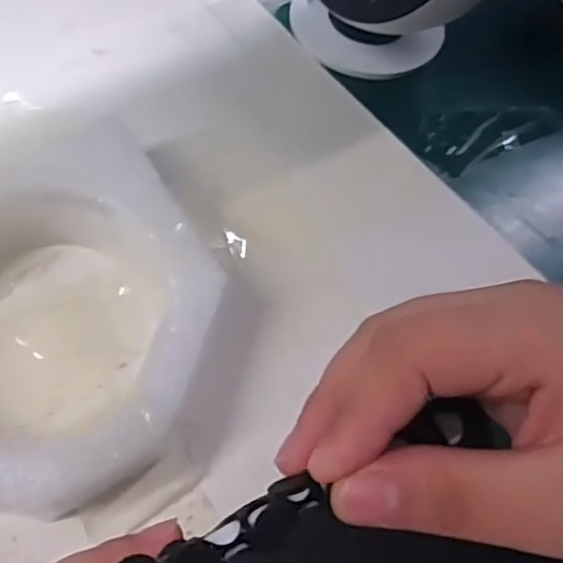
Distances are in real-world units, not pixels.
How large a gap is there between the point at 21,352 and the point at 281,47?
0.743ft

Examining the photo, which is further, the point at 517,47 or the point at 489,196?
the point at 517,47

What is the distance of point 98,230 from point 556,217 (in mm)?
232

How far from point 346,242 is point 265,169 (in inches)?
2.30

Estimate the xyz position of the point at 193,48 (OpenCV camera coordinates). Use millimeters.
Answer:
(-51, -136, 350)

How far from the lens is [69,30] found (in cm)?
34.5

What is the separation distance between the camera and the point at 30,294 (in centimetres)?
26.9

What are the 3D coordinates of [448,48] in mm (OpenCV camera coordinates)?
(108, -153, 417)

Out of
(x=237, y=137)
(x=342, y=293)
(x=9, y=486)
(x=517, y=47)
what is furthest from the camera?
(x=517, y=47)

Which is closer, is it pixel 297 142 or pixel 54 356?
pixel 54 356

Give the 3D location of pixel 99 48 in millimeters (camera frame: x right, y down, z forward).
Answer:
(-105, -135, 342)

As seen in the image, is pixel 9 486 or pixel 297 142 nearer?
pixel 9 486

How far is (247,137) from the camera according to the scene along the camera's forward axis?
0.33 metres

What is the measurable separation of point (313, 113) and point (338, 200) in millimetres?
58

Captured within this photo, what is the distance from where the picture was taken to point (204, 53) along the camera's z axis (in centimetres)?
34.9

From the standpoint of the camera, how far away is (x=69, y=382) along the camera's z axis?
25.7 centimetres

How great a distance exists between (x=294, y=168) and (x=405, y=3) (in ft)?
0.32

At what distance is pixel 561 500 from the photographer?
14.9 cm

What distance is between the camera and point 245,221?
306 mm

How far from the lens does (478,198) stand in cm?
33.8

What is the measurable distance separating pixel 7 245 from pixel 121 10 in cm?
18.0

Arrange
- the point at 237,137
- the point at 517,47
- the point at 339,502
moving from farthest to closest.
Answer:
the point at 517,47 > the point at 237,137 > the point at 339,502

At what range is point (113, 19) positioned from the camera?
0.35m
